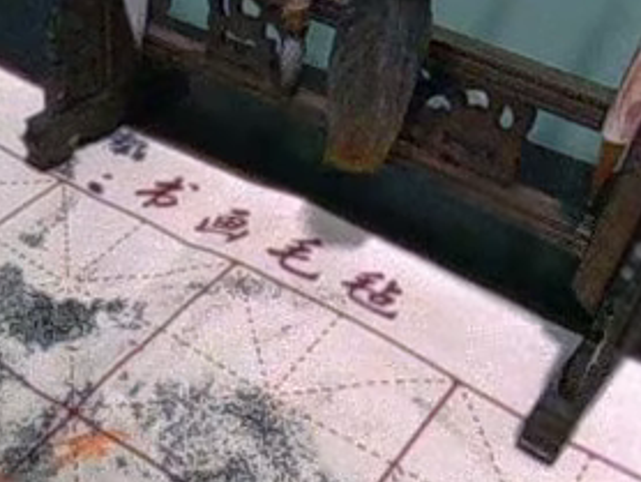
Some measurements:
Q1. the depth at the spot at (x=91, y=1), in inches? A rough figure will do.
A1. Approximately 15 in.

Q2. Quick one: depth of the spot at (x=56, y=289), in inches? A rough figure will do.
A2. Depth: 14 in.

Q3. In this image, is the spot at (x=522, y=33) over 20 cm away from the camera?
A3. Yep.

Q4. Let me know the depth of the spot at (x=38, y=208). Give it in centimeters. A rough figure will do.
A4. It's about 39 cm away.

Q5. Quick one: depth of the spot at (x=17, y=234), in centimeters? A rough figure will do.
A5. Maybe 38 cm.

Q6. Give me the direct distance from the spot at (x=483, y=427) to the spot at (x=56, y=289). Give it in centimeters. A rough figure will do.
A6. I'd say 17 cm.

